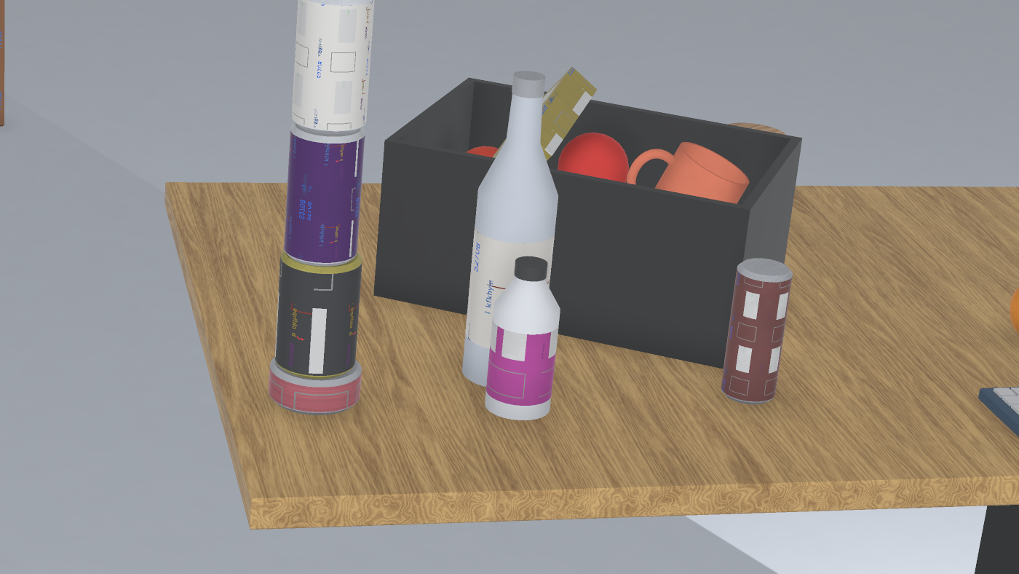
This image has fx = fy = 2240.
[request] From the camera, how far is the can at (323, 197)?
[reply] 197 cm
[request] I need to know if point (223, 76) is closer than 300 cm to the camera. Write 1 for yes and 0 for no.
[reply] 0
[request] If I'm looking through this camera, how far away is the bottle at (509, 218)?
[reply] 207 cm
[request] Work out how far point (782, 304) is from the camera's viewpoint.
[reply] 212 cm
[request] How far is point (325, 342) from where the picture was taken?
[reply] 202 cm
